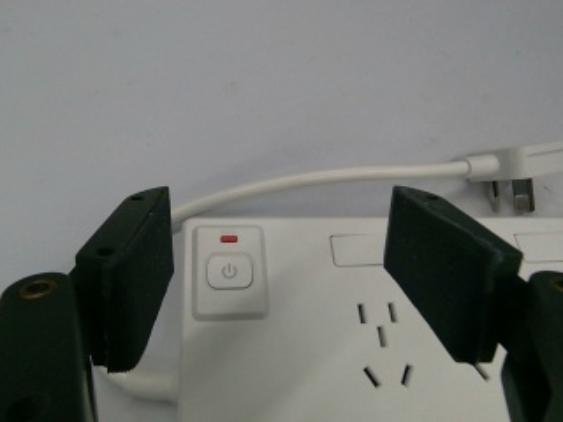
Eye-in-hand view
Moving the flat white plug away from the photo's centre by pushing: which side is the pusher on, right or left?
left
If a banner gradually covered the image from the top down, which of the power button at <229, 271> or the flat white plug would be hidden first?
the flat white plug
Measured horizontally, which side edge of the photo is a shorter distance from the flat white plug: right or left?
right
